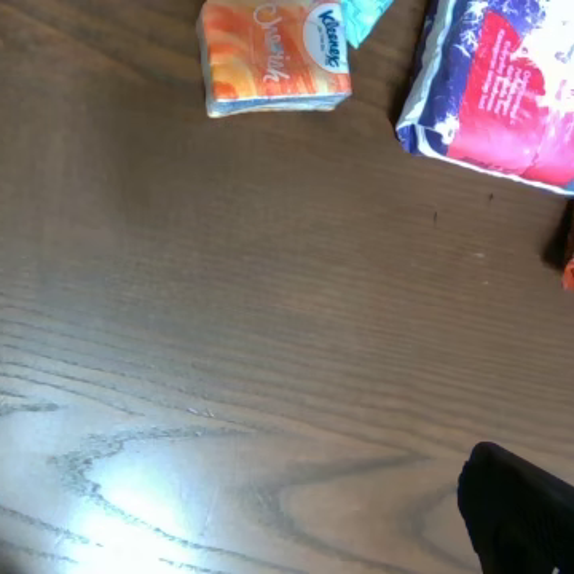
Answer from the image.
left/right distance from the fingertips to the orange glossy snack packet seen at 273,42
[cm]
Estimate: 3.1 centimeters to the right.

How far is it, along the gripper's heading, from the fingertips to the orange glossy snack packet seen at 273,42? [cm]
21.3 centimeters or so.

